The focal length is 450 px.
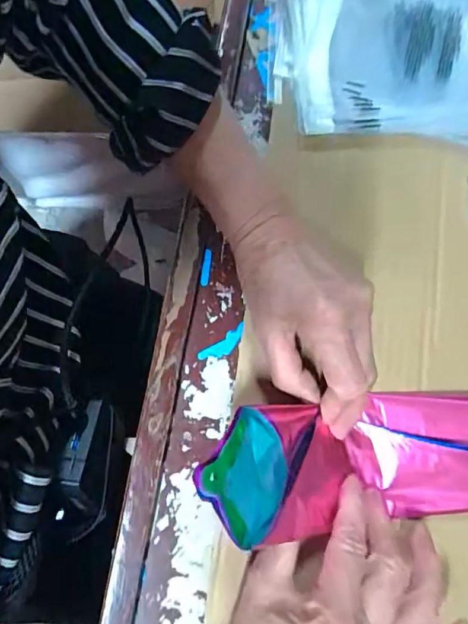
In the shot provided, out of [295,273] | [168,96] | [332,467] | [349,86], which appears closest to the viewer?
[168,96]

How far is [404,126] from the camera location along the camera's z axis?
0.374 metres

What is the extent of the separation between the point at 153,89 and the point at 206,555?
0.995ft

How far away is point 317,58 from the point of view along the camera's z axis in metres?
0.375

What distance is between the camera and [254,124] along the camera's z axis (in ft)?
1.220

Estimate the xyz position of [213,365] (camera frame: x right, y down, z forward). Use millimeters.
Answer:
(-17, 38, 340)

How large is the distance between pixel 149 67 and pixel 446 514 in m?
0.354

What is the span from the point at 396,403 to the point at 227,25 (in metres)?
0.327

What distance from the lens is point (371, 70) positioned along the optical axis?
1.226 feet

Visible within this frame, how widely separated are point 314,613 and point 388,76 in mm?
382

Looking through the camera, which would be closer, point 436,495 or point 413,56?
point 436,495

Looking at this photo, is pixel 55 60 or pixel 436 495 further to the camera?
pixel 436 495

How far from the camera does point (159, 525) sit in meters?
0.318

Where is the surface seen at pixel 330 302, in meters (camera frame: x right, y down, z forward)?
(0.053, -0.007, 0.271)

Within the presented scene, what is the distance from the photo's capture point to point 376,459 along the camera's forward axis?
0.343 metres

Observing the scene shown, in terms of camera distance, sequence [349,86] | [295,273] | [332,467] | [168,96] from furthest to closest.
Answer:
[349,86], [332,467], [295,273], [168,96]

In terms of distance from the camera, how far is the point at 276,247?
29.2 centimetres

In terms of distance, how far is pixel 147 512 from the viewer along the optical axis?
1.002 feet

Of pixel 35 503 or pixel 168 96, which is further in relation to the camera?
pixel 35 503

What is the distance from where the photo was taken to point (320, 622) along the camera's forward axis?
25.9 cm

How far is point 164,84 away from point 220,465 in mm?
214

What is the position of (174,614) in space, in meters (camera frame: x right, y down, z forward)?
(-0.042, 0.197, 0.312)

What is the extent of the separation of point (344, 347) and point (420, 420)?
11.2cm
